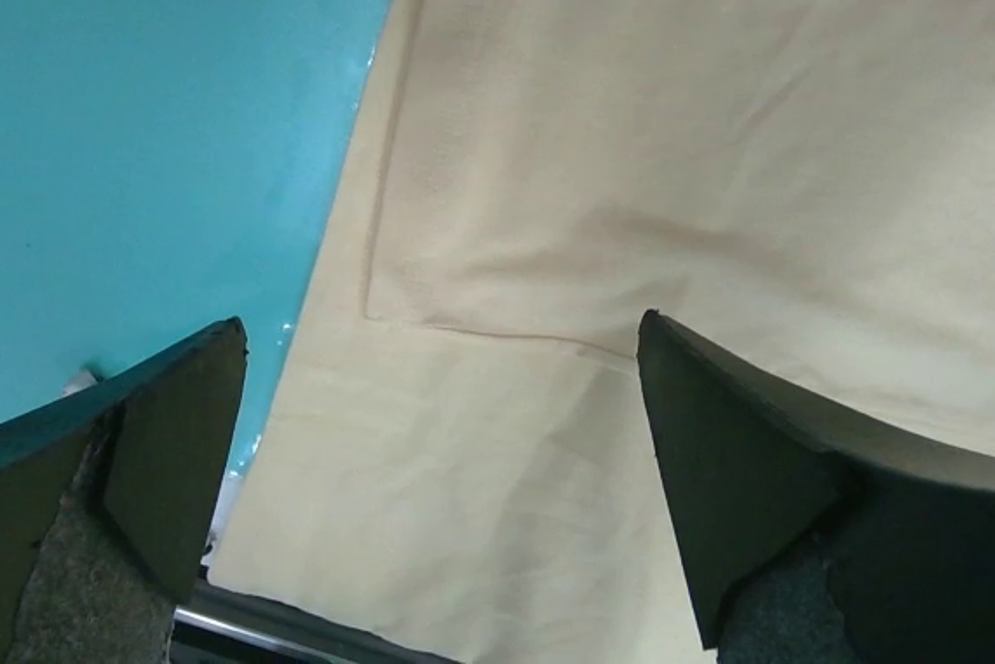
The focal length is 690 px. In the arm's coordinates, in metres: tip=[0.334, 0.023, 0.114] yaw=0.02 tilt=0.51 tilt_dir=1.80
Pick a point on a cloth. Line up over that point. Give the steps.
Cloth: pixel (649, 93)
Where the gripper would land: (475, 194)
Gap right in the image ≈ 0.057 m
Gap up in the image ≈ 0.036 m
Image right, in the arm's axes = (cos(yaw), sin(yaw)) = (cos(0.02), sin(0.02)) = (1.000, 0.020)
Image up, in the arm's axes = (-sin(yaw), cos(yaw)) = (-0.020, 1.000)
Move = gap right × image right + gap up × image up = 0.057 × (1.000, 0.020) + 0.036 × (-0.020, 1.000) = (0.056, 0.037) m
Goal = tip + move = (0.334, 0.023) + (0.056, 0.037) = (0.390, 0.060) m
Distance to move = √(0.056² + 0.037²) = 0.067 m
Already lined up (within 0.02 m)? 0.067 ≥ 0.02, so no
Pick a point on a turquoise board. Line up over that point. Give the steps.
Turquoise board: pixel (126, 53)
Where the gripper would land: (475, 194)
Gap right in the image ≈ -0.121 m
Gap up in the image ≈ 0.048 m
Image right, in the arm's axes = (cos(yaw), sin(yaw)) = (cos(0.02), sin(0.02)) = (1.000, 0.020)
Image up, in the arm's axes = (-sin(yaw), cos(yaw)) = (-0.020, 1.000)
Move = gap right × image right + gap up × image up = -0.121 × (1.000, 0.020) + 0.048 × (-0.020, 1.000) = (-0.122, 0.046) m
Goal = tip + move = (0.334, 0.023) + (-0.122, 0.046) = (0.212, 0.069) m
Distance to move = √((-0.122)² + 0.046²) = 0.130 m
Already lined up (within 0.02 m)? 0.130 ≥ 0.02, so no
